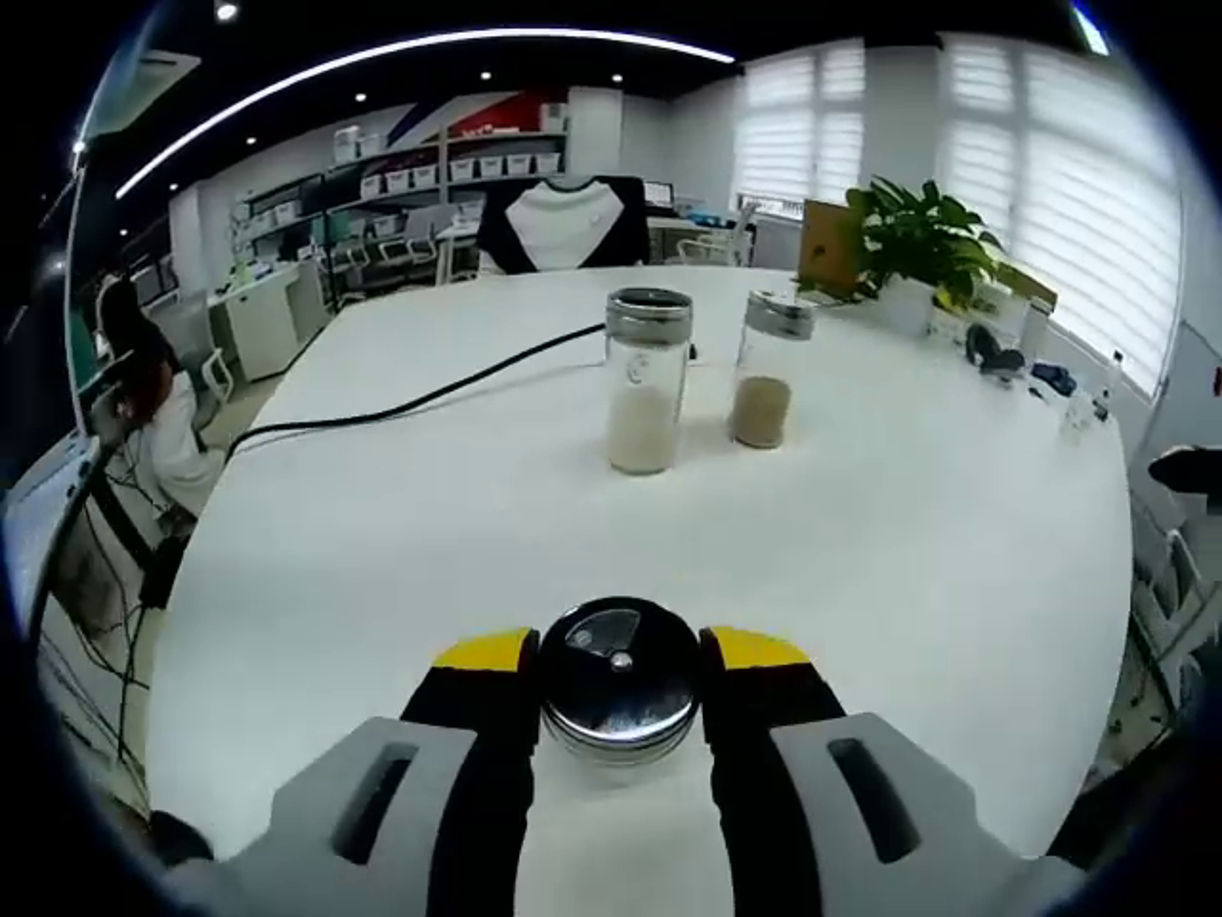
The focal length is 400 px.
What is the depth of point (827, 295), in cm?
87.6
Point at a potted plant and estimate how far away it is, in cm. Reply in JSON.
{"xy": [923, 253], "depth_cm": 58.1}
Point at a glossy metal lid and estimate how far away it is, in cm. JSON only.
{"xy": [621, 658], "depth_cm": 8.8}
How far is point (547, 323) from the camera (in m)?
0.559
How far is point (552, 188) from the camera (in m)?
0.922
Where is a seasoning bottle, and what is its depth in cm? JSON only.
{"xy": [646, 319], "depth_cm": 22.2}
